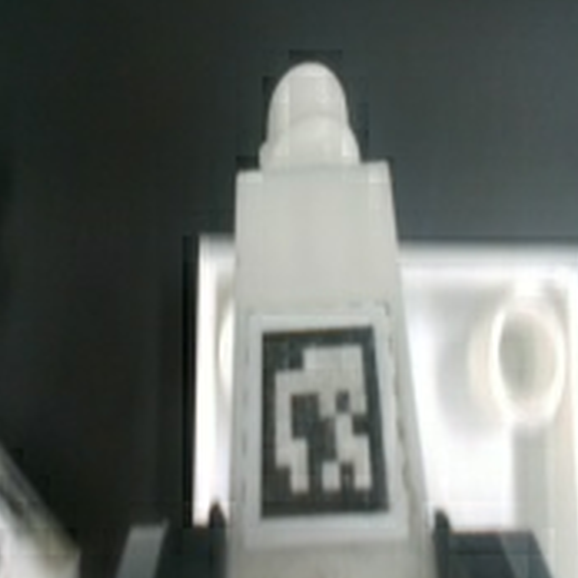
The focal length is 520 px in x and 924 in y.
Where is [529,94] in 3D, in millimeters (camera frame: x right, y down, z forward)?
(122, -55, 265)

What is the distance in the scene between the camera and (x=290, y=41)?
262mm

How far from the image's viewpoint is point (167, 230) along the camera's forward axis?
250 mm

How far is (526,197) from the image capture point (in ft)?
0.851

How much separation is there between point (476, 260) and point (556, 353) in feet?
0.136

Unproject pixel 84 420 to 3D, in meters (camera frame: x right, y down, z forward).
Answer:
(-0.093, 0.033, 0.240)

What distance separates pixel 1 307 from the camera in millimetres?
243

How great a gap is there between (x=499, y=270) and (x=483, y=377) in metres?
0.030

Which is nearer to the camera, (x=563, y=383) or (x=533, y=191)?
(x=563, y=383)

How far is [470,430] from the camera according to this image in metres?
0.246

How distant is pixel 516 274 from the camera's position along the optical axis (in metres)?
0.245

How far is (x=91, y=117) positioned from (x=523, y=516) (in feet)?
0.754

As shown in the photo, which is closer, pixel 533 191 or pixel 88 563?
pixel 88 563

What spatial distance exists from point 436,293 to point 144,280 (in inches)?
5.40

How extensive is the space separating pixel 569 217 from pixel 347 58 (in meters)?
0.119

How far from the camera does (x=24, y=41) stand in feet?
0.839

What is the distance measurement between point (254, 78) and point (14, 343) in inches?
5.16

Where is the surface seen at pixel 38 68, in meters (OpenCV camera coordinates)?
(-0.121, -0.060, 0.255)

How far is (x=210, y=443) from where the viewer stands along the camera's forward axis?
226mm

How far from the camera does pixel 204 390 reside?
0.224 m

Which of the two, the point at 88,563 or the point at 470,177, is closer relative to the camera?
the point at 88,563
